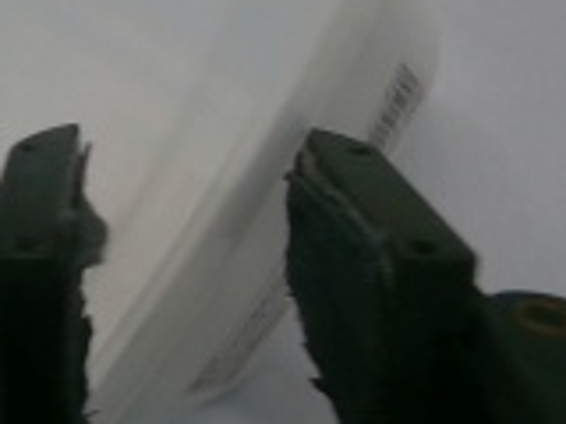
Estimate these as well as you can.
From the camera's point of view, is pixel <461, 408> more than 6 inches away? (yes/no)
no

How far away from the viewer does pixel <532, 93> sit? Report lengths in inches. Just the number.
6.9

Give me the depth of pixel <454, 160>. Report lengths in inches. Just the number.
6.8

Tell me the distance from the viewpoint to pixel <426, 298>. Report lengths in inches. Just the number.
3.1

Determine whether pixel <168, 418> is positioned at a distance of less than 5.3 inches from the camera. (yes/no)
no

